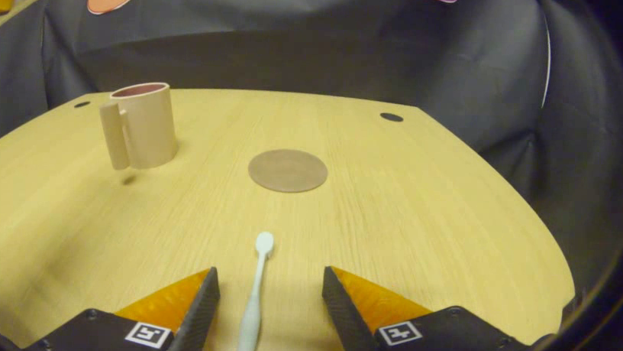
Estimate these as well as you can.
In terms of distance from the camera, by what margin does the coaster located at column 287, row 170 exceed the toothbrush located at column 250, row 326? 16.5 centimetres.
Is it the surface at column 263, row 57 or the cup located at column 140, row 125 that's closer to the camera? The cup located at column 140, row 125.
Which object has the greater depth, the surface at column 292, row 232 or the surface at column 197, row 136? The surface at column 197, row 136.
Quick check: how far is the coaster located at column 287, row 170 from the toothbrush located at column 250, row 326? 19.7 centimetres.
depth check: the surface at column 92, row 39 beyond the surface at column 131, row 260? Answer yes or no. Yes.
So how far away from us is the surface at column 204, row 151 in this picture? 29.3 centimetres.
